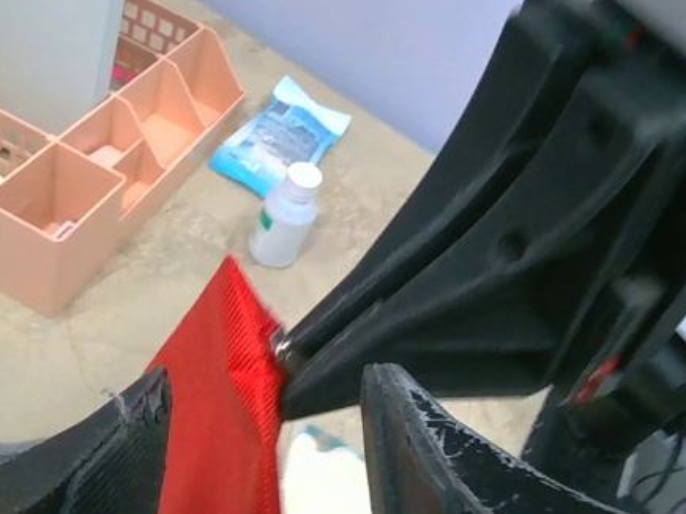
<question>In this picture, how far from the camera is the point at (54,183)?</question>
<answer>52.6 centimetres</answer>
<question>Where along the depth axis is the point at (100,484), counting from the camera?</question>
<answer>9.4 centimetres</answer>
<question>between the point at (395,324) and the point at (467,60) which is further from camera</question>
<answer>the point at (467,60)</answer>
